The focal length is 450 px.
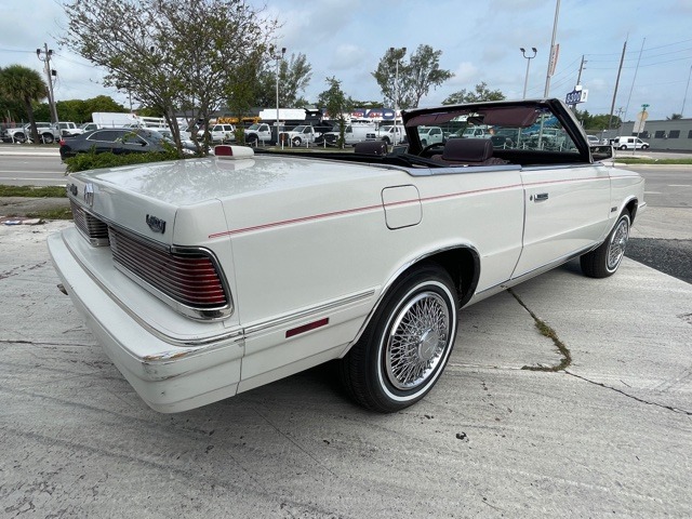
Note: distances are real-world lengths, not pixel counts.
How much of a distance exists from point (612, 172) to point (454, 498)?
11.3 feet

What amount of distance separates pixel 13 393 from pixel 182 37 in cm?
647

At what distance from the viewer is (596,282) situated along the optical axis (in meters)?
4.57

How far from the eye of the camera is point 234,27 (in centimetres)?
748

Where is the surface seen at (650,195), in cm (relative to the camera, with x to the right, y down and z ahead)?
(767, -162, 1134)

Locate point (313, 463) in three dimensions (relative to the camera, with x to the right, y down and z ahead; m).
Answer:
(-0.15, 0.94, 2.08)

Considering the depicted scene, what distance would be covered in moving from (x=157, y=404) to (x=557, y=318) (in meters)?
3.19

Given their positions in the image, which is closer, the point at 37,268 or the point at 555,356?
the point at 555,356

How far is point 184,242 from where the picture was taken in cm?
157

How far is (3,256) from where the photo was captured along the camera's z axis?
4988 millimetres

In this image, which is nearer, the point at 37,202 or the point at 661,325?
the point at 661,325

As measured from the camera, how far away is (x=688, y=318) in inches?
146

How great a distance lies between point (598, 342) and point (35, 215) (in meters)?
7.80

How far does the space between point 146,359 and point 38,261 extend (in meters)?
4.27

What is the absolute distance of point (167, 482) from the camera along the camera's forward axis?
195cm

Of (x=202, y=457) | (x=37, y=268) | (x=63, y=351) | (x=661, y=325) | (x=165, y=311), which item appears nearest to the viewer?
(x=165, y=311)

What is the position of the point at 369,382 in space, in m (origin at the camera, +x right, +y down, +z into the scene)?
(0.12, 0.61, 2.25)

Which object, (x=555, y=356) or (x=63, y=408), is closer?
(x=63, y=408)

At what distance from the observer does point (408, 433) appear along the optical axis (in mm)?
2299

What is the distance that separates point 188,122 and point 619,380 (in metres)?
8.37

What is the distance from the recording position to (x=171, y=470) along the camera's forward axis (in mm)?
2021

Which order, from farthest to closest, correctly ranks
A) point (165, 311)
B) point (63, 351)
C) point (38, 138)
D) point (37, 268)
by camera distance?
point (38, 138) → point (37, 268) → point (63, 351) → point (165, 311)

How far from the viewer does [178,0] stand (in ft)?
24.2
